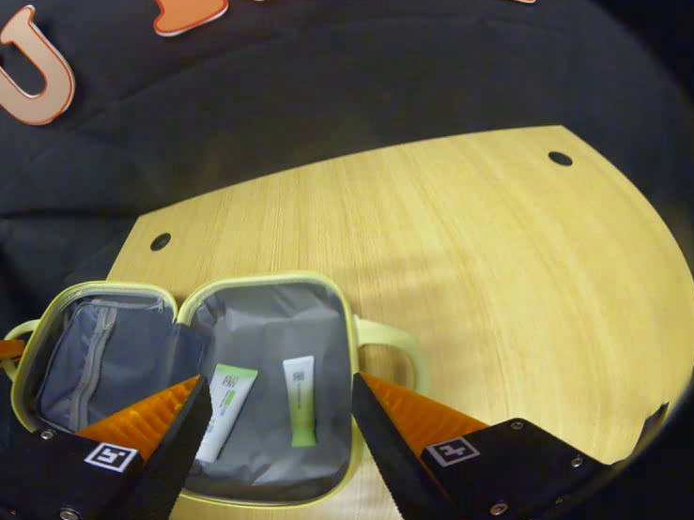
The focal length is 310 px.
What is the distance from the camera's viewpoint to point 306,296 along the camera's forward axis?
0.357 metres

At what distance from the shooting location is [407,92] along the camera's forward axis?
46.2 centimetres

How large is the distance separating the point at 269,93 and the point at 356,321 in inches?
16.72

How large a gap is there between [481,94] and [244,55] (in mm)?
438

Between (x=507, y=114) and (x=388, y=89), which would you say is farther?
(x=507, y=114)

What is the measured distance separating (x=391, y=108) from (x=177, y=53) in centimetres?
38.4

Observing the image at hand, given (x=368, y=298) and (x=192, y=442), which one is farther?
(x=368, y=298)

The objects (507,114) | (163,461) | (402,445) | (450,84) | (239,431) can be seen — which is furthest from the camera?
(507,114)

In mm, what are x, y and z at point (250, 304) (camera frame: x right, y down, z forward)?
(-124, 67, 376)

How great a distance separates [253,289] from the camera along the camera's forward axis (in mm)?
358

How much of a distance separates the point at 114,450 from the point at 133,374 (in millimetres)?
348

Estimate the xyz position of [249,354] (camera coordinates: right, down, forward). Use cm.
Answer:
(-12.0, 14.0, 35.9)

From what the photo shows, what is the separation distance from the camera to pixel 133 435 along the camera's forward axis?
0.071m

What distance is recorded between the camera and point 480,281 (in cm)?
38.9

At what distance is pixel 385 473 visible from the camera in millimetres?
94

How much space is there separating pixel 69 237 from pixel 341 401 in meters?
0.777

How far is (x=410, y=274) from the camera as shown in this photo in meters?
0.418

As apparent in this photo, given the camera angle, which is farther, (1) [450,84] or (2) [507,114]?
(2) [507,114]

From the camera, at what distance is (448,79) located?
1.433 ft

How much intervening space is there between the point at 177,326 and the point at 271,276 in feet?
0.444

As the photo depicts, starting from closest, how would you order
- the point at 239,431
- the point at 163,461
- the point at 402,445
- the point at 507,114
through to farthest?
1. the point at 163,461
2. the point at 402,445
3. the point at 239,431
4. the point at 507,114

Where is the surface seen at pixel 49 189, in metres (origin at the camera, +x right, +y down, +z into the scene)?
(-0.718, -0.207, 0.456)

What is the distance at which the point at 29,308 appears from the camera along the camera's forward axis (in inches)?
17.82
